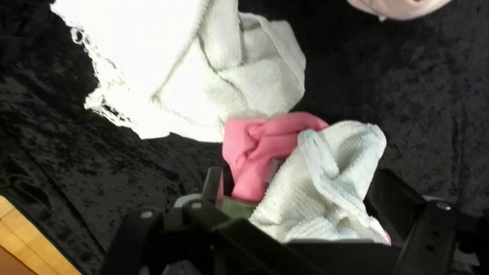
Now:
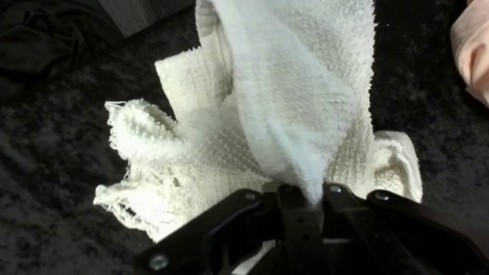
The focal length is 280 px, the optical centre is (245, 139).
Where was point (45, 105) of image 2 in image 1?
[52, 48]
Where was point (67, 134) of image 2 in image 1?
[68, 65]
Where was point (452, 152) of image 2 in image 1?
[339, 33]
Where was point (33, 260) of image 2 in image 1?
[67, 159]
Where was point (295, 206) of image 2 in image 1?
on the gripper
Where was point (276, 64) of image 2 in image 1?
out of view
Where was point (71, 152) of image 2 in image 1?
[74, 78]
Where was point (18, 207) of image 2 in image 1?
[51, 121]
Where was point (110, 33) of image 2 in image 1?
hidden
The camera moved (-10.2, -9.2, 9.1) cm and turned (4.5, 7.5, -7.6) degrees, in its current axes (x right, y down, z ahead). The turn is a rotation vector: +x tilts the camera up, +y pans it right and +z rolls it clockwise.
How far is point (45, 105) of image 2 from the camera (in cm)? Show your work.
Match in image 1: (52, 48)
Lens distortion: small
Without the rotation = (52, 48) rotated by (-4.5, -7.5, 7.6) degrees = (13, 35)
Parallax in y = 35 - 105 = -70 px
Pixels from centre = 35 - 139 = -104 px
Depth = (focal length · move down - pixels from centre · move ahead) / parallax = (280 · (-9.2) - (-104) · 9.1) / (-70) = (-2576 - (-946.4)) / (-70) = -1629.6 / (-70) = 23.3 cm
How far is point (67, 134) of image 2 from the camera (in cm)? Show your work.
Match in image 1: (68, 65)
Lens distortion: small
Without the rotation = (68, 65) rotated by (-4.5, -7.5, 7.6) degrees = (28, 55)
Parallax in y = 55 - 134 = -79 px
Pixels from centre = 55 - 139 = -84 px
Depth = (focal length · move down - pixels from centre · move ahead) / parallax = (280 · (-9.2) - (-84) · 9.1) / (-79) = (-2576 - (-764.4)) / (-79) = -1811.6 / (-79) = 22.9 cm
